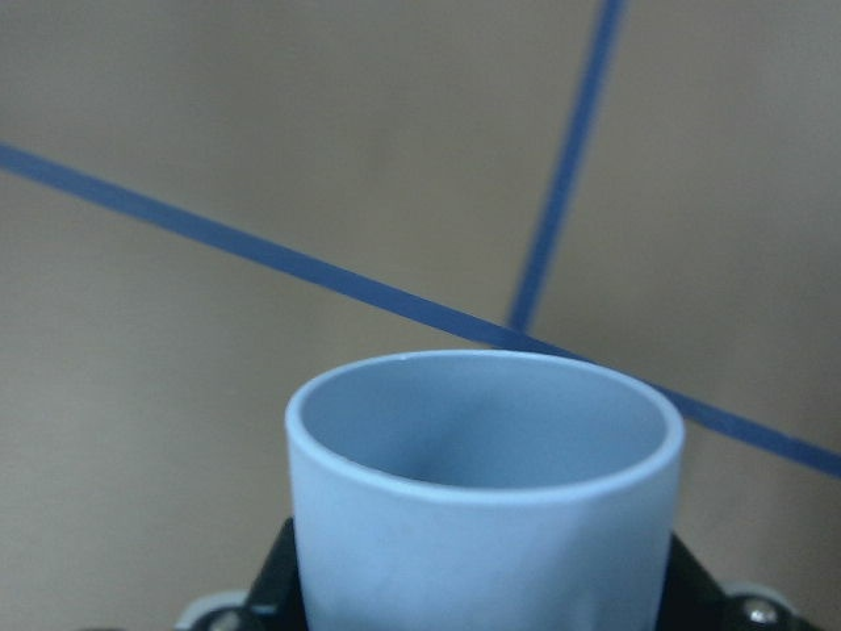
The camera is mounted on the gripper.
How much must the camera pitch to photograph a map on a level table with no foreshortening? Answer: Approx. 6°.
